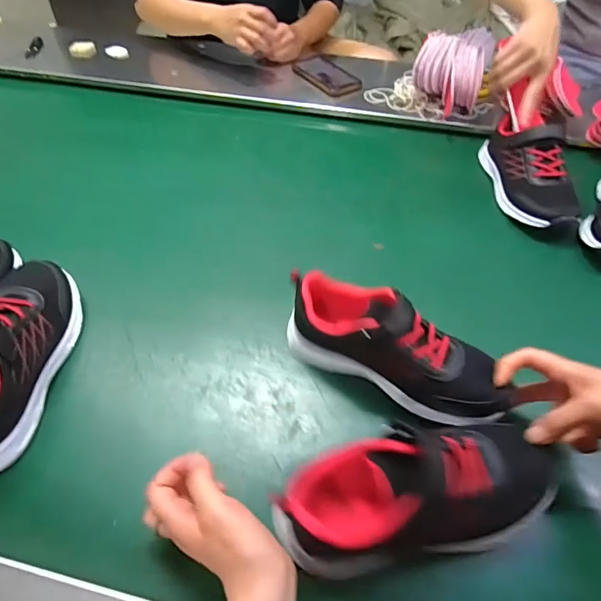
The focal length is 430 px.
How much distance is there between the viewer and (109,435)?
16.57 inches

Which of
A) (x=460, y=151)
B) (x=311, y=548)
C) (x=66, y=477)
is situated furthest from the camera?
(x=460, y=151)

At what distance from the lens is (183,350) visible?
1.609 feet

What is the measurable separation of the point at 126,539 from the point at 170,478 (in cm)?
8.4

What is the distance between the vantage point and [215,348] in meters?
0.493

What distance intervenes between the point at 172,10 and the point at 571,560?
1.056 m

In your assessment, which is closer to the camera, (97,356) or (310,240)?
(97,356)

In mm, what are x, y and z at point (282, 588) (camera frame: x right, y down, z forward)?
(-12, 192, 285)

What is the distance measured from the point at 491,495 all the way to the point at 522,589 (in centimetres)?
12.5

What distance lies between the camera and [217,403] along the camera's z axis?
1.460ft

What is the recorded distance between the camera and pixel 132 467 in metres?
0.402

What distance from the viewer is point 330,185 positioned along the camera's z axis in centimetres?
70.4

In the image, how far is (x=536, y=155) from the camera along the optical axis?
62.0 cm

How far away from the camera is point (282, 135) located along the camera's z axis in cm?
79.9

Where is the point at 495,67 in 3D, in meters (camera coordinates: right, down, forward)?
(0.296, -0.354, 0.651)

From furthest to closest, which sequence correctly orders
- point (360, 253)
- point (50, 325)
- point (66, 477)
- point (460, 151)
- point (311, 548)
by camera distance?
1. point (460, 151)
2. point (360, 253)
3. point (50, 325)
4. point (66, 477)
5. point (311, 548)

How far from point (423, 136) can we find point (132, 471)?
0.721 m

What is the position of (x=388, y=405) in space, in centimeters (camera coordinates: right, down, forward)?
(9.1, 10.8, 44.3)

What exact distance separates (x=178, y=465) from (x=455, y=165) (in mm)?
634

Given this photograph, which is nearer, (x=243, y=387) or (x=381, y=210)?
(x=243, y=387)

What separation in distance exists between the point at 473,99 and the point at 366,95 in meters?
0.199

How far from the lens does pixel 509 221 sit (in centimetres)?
62.2

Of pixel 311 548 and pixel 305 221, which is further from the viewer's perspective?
pixel 305 221
